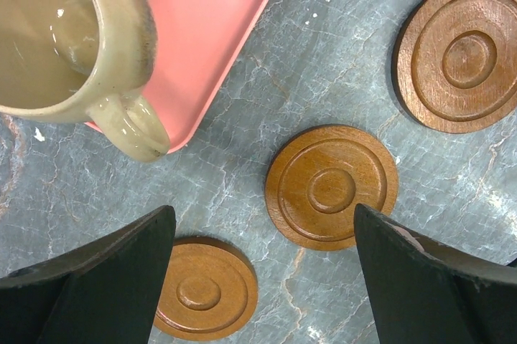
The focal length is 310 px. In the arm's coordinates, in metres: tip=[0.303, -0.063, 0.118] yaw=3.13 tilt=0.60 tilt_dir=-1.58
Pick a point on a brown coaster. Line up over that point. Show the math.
Brown coaster: pixel (332, 171)
Spot straight below the gripper: (264, 158)
Error right in the picture ≈ 0.055 m
Error up in the picture ≈ -0.011 m
Picture right, in the arm's axes = (cos(yaw), sin(yaw)) = (cos(3.13), sin(3.13)) = (-1.000, 0.012)
Picture up, in the arm's axes = (-sin(yaw), cos(yaw)) = (-0.012, -1.000)
Move = error right × picture right + error up × picture up = 0.055 × (-1.000, 0.012) + (-0.011) × (-0.012, -1.000) = (-0.055, 0.012) m
New position = tip + move = (0.303, -0.063) + (-0.055, 0.012) = (0.248, -0.051) m
Distance to move = √((-0.055)² + 0.012²) = 0.056 m
Already lined up (within 0.02 m)? 0.056 ≥ 0.02, so no
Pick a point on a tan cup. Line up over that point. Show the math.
Tan cup: pixel (55, 55)
Spot straight below the gripper: (264, 158)
Error right in the picture ≈ -0.144 m
Error up in the picture ≈ 0.079 m
Picture right, in the arm's axes = (cos(yaw), sin(yaw)) = (cos(3.13), sin(3.13)) = (-1.000, 0.012)
Picture up, in the arm's axes = (-sin(yaw), cos(yaw)) = (-0.012, -1.000)
Move = error right × picture right + error up × picture up = -0.144 × (-1.000, 0.012) + 0.079 × (-0.012, -1.000) = (0.143, -0.081) m
New position = tip + move = (0.303, -0.063) + (0.143, -0.081) = (0.446, -0.144) m
Distance to move = √(0.143² + (-0.081)²) = 0.164 m
Already lined up (within 0.02 m)? 0.164 ≥ 0.02, so no
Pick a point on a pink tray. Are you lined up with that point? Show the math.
Pink tray: pixel (204, 26)
Spot straight below the gripper: (264, 158)
Error right in the picture ≈ -0.041 m
Error up in the picture ≈ 0.098 m
Picture right, in the arm's axes = (cos(yaw), sin(yaw)) = (cos(3.13), sin(3.13)) = (-1.000, 0.012)
Picture up, in the arm's axes = (-sin(yaw), cos(yaw)) = (-0.012, -1.000)
Move = error right × picture right + error up × picture up = -0.041 × (-1.000, 0.012) + 0.098 × (-0.012, -1.000) = (0.040, -0.098) m
New position = tip + move = (0.303, -0.063) + (0.040, -0.098) = (0.343, -0.161) m
Distance to move = √(0.040² + (-0.098)²) = 0.106 m
Lined up (within 0.02 m)? 0.106 ≥ 0.02, so no
